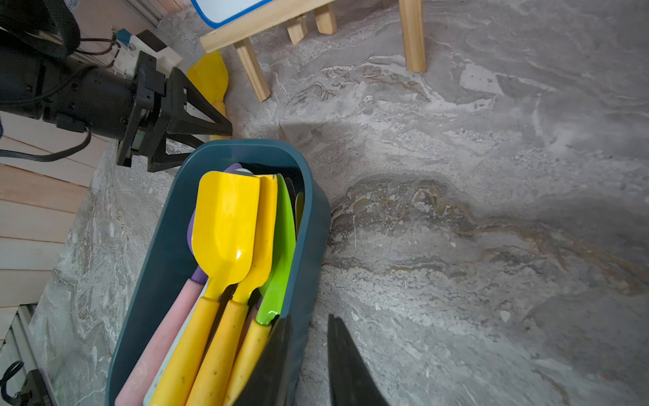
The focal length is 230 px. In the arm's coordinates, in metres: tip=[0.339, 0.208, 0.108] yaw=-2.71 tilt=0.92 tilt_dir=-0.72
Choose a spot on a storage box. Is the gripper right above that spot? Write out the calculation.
Storage box: pixel (168, 218)
Going straight down, the gripper lands at: (371, 311)
Offset right in the image: about -0.180 m
Offset up in the image: about 0.076 m
Image right, in the arm's axes = (cos(yaw), sin(yaw)) = (cos(-2.71), sin(-2.71)) = (-0.908, -0.418)
Image up, in the arm's axes = (-sin(yaw), cos(yaw)) = (0.418, -0.908)
Move = offset right * image right + offset up * image up = -0.180 * (-0.908, -0.418) + 0.076 * (0.418, -0.908) = (0.195, 0.006) m
New position = tip + move = (0.339, 0.208) + (0.195, 0.006) = (0.534, 0.214) m
Distance to move = sqrt(0.195^2 + 0.006^2) = 0.195 m
Lined up (within 0.02 m)? 0.195 >= 0.02, so no
